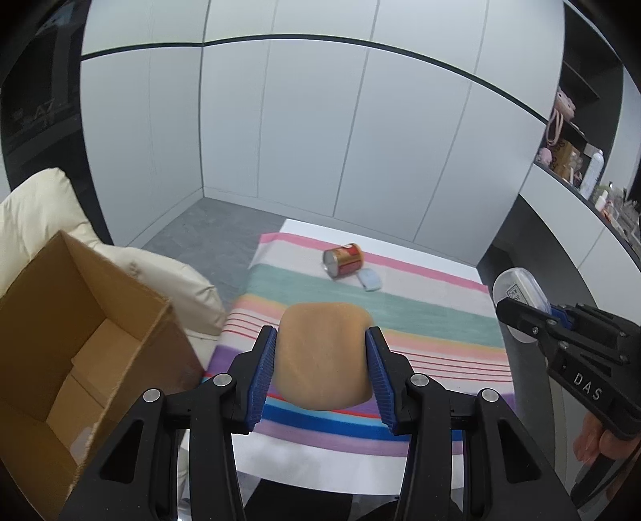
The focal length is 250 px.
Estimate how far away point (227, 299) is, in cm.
95.6
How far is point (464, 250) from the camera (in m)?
1.214
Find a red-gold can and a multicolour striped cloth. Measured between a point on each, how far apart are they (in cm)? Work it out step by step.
Red-gold can: pixel (341, 261), depth ≈ 44.4 cm
Multicolour striped cloth: pixel (435, 317), depth ≈ 44.4 cm
Gap across the image ≈ 21.9 cm
Depth gap = 44.4 − 44.4 = 0.0 cm
Total distance = √(gap across the image² + depth gap²) = √(21.9² + 0.0²) = 21.9 cm
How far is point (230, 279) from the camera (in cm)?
103.1
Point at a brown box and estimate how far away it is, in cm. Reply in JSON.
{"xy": [116, 340], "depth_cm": 32.5}
